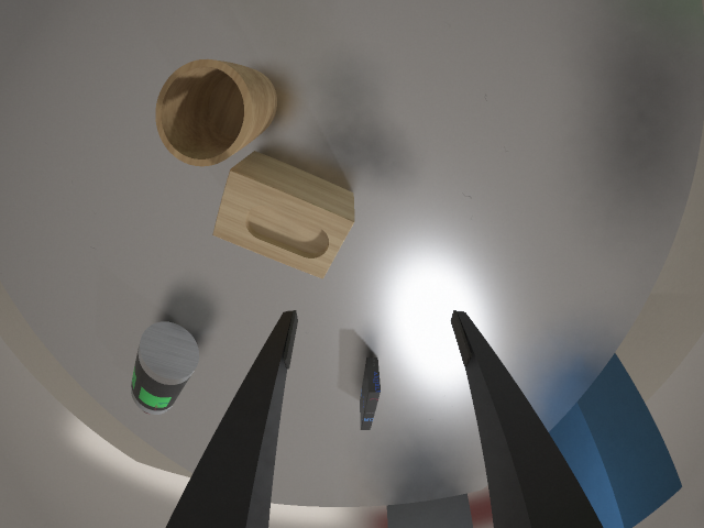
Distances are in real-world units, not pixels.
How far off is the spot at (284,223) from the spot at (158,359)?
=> 18 centimetres
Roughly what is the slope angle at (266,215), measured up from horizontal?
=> 0 deg
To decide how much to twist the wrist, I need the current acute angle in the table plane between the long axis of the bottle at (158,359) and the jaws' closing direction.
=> 51 deg
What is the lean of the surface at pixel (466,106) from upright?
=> 90 deg
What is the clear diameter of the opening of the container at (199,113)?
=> 4 centimetres
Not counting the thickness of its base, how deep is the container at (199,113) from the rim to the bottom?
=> 5 centimetres
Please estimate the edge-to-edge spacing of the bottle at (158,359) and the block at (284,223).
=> 15 centimetres
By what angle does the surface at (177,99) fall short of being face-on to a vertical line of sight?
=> 89 deg
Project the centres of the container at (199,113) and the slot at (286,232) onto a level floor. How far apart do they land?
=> 7 centimetres
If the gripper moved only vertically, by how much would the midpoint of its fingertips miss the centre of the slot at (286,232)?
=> 5 centimetres
